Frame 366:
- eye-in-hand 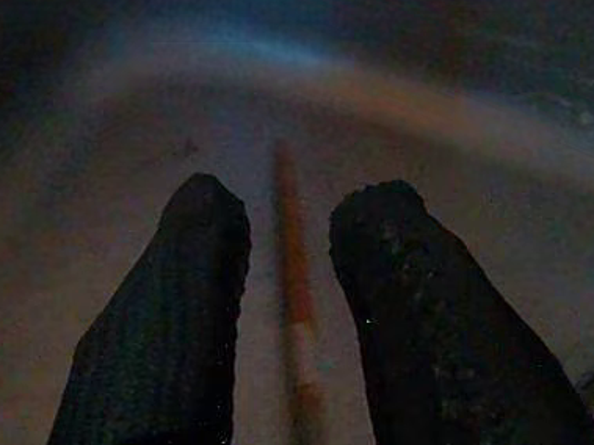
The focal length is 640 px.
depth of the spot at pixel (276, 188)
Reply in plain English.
About 31.5 cm.
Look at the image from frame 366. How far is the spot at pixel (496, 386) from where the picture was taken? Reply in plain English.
Approximately 6.2 cm.
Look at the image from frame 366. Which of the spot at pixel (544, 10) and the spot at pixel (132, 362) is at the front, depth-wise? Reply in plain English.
The spot at pixel (132, 362), I think.
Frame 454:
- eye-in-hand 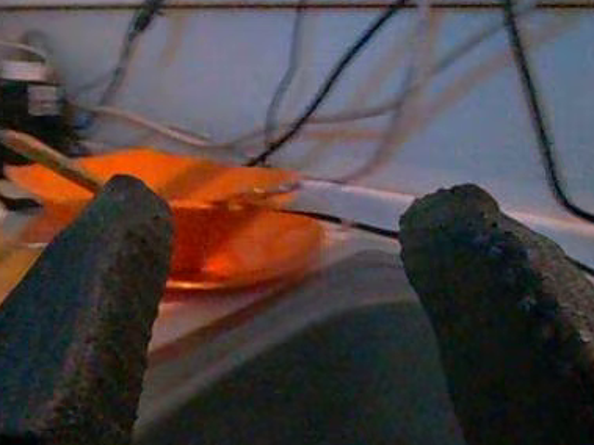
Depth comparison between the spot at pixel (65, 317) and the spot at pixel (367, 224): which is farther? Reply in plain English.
Probably the spot at pixel (367, 224).
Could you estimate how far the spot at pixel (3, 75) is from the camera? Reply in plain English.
I'd say 63.9 cm.
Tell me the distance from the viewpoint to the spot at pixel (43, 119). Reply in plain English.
Its depth is about 65.1 cm.
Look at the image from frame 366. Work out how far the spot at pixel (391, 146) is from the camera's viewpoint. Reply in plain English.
Estimated at 33.7 cm.
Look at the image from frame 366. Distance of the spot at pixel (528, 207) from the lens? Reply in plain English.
Roughly 33.3 cm.
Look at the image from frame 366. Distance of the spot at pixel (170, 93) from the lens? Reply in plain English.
32.5 cm, roughly.
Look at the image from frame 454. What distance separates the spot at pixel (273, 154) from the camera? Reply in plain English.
The depth is 55.3 cm.
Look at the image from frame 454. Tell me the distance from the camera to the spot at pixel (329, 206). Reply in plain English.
54.1 cm.
